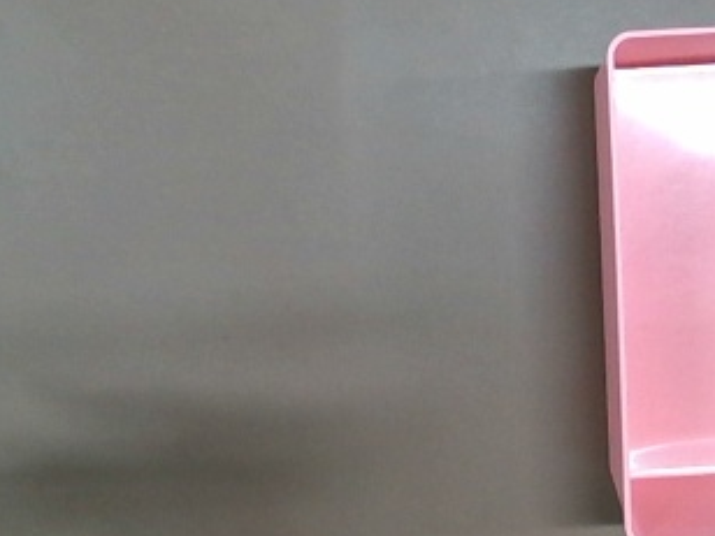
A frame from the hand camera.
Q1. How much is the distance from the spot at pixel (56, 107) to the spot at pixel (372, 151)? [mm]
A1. 229 mm

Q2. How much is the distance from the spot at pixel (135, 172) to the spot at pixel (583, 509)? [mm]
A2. 411 mm

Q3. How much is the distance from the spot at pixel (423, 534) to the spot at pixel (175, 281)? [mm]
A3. 263 mm

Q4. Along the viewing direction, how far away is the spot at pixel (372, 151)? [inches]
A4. 25.3 in

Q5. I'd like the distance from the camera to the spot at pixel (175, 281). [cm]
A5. 66.7 cm

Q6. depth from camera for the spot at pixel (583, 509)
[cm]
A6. 65.7 cm

